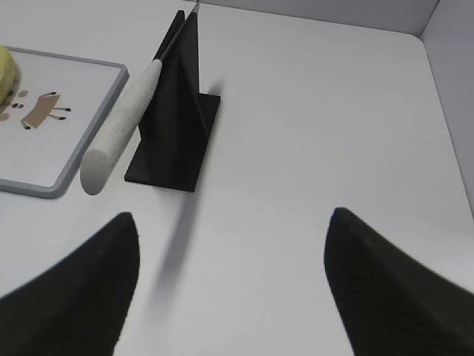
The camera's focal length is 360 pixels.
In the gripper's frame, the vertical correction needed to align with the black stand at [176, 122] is 5 cm down.
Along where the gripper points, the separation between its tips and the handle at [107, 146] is 13 cm.
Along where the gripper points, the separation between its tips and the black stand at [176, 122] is 28 cm.
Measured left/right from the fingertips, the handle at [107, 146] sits 8 cm left.
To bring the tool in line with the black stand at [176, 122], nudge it left.
